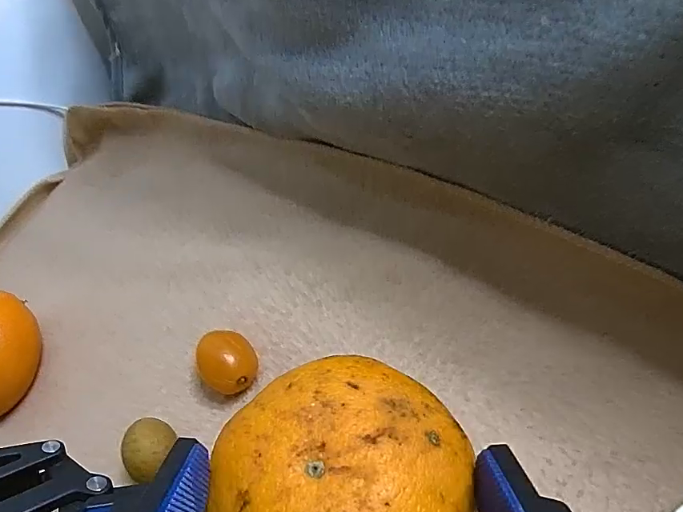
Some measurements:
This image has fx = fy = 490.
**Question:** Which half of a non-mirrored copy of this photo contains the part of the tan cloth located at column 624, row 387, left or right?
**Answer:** Right

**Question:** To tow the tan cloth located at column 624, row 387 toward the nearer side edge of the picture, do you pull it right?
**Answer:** Yes

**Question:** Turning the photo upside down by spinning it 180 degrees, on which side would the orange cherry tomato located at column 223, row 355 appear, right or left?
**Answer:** Right

